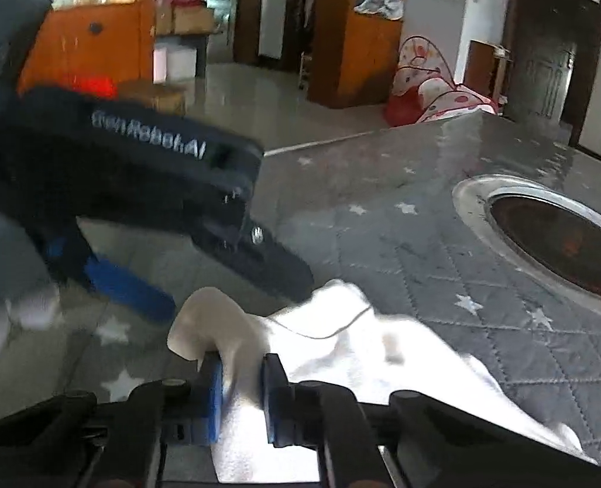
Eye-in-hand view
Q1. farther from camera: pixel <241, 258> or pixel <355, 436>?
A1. Pixel <241, 258>

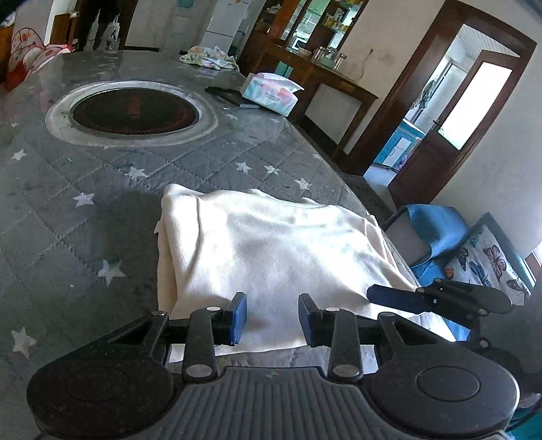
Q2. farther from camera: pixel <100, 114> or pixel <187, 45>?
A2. Pixel <187, 45>

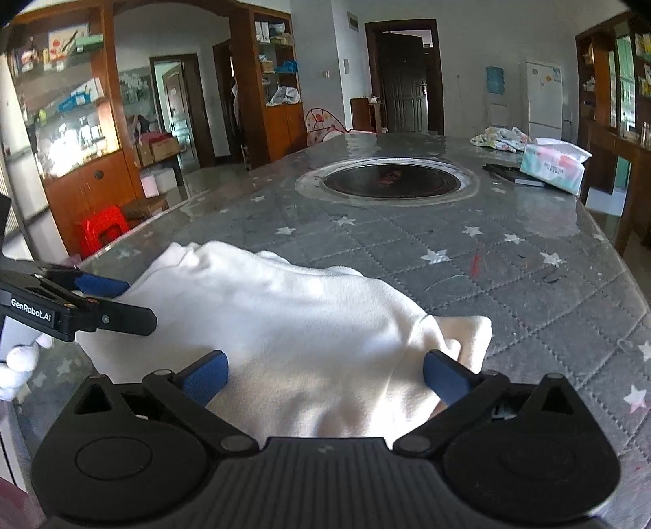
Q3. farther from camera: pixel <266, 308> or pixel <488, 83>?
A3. Pixel <488, 83>

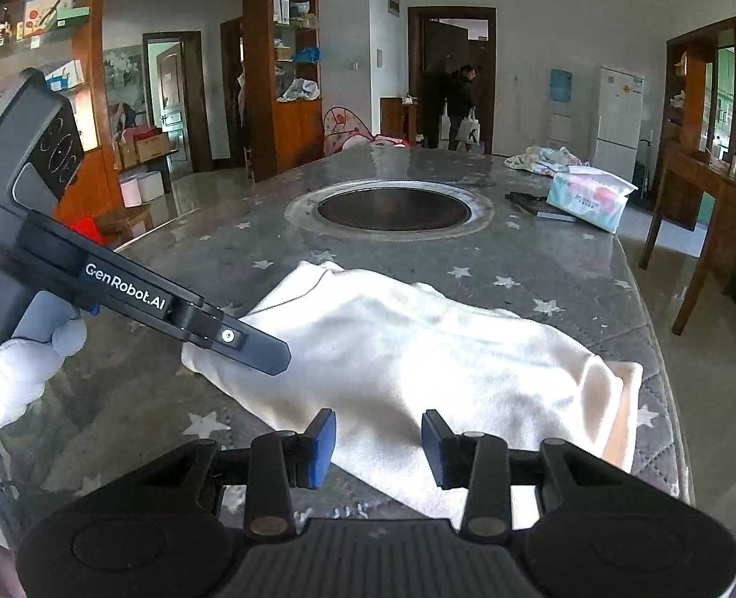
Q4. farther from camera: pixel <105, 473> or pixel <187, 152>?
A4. Pixel <187, 152>

